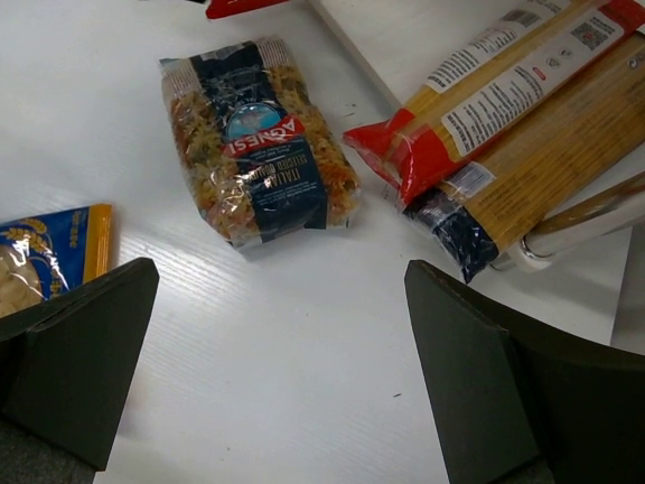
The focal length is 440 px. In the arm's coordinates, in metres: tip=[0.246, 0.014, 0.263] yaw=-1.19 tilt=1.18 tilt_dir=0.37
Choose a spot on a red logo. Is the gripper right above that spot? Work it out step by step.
Red logo: at (290, 128)
Where the gripper would land: (287, 320)
Gap right in the image ≈ 0.002 m
Gap up in the image ≈ 0.153 m
Image right, in the arm's axes = (cos(yaw), sin(yaw)) = (cos(-1.19), sin(-1.19)) = (0.372, -0.928)
Image up, in the arm's axes = (-sin(yaw), cos(yaw)) = (0.928, 0.372)
Move = gap right * image right + gap up * image up = 0.002 * (0.372, -0.928) + 0.153 * (0.928, 0.372) = (0.143, 0.055) m
Target = tip + move = (0.246, 0.014) + (0.143, 0.055) = (0.389, 0.069) m
Length of the move = sqrt(0.143^2 + 0.055^2) = 0.153 m
Lined up (within 0.02 m)? 0.153 >= 0.02, so no
